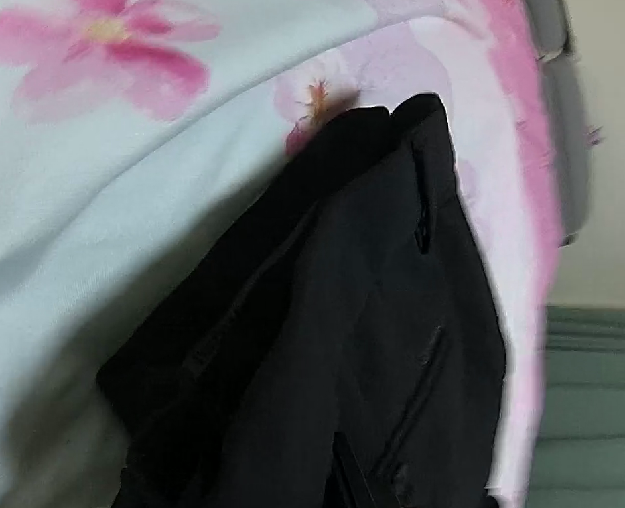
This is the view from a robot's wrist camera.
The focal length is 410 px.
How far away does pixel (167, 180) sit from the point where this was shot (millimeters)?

90

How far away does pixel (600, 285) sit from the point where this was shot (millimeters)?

2047

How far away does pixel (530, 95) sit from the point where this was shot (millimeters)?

1037

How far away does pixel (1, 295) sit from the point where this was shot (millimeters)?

54

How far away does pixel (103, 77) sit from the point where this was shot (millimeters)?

67

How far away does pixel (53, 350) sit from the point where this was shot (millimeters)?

68

